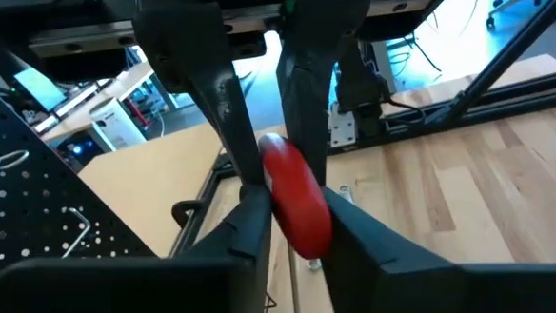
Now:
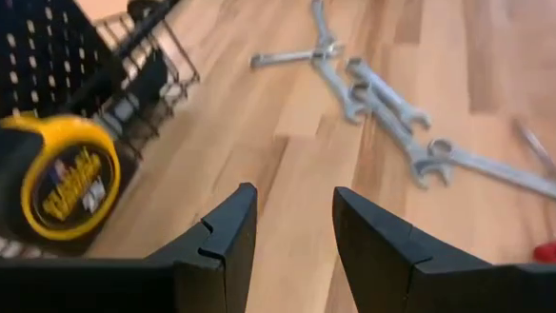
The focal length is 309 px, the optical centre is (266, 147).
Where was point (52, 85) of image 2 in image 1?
out of view
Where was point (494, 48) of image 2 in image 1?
[525, 229]
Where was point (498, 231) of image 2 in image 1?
out of view
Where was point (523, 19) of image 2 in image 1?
[533, 194]
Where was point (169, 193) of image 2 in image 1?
out of view
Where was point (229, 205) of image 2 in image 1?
on the gripper
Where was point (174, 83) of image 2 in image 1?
hidden
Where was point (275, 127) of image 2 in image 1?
out of view
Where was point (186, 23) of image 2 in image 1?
hidden
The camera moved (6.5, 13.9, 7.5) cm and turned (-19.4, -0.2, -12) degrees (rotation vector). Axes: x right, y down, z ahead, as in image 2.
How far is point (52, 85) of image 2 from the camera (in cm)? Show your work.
Match in image 1: out of view, so can't triangulate
Estimated depth ≈ 34.0 cm
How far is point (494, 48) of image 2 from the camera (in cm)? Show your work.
Match in image 1: (525, 229)
Lens distortion: small
Without the rotation = (525, 229) rotated by (19.4, 0.2, 12) degrees = (501, 172)
Disparity in y = 172 − 48 = 124 px
Pixels from centre = 172 − 147 = 25 px
Depth = (focal length × move down − pixels from centre × move ahead) ÷ disparity = (309 × 13.9 − 25 × 7.5) ÷ 124 = (4295.1 − 187.5) ÷ 124 = 4107.6 ÷ 124 = 33.1 cm
